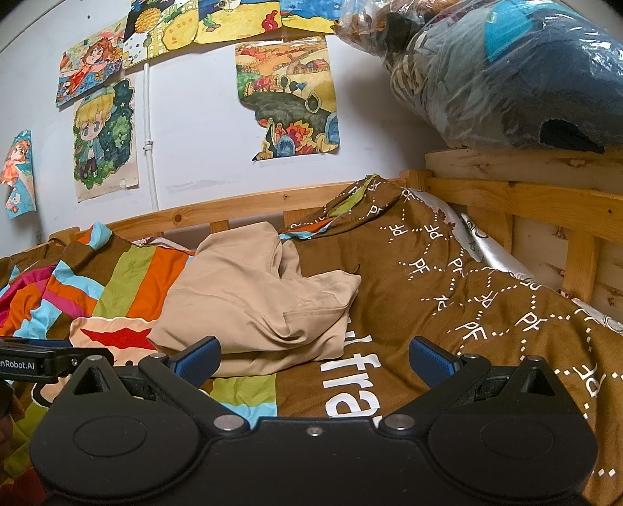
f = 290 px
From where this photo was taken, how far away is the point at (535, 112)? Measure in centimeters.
Around 24.6 centimeters

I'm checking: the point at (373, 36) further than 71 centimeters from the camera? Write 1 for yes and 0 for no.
0

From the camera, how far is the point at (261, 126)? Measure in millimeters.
Around 681 millimeters

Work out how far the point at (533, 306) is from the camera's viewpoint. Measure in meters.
Around 0.238 meters

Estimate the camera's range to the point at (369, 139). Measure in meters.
Around 0.716 meters

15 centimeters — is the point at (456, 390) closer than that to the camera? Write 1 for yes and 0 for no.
1

